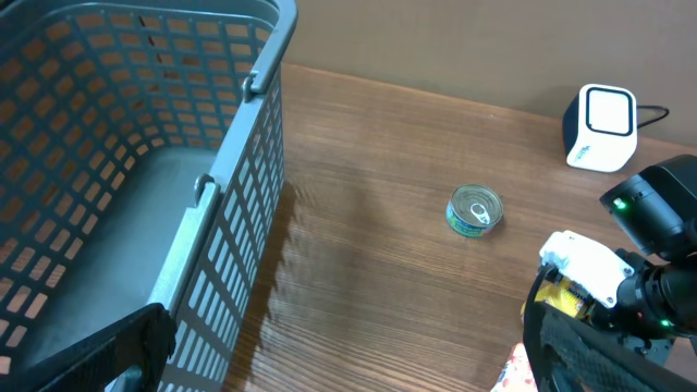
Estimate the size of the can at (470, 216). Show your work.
Physical span ≈ 8.0 cm
Opposite edges: (462, 234), (486, 188)
Apparent span = √((486 − 462)² + (234 − 188)²) = 52 px
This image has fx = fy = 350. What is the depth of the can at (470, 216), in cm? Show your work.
Distance = focal length × physical span / apparent span = 350 × 8.0 / 52 = 53.8 cm
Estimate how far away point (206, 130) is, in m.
0.526
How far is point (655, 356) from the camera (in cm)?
31.3
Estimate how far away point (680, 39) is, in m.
0.527
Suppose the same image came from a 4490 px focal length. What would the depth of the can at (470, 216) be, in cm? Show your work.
Distance = focal length × physical span / apparent span = 4490 × 8.0 / 52 = 690.8 cm
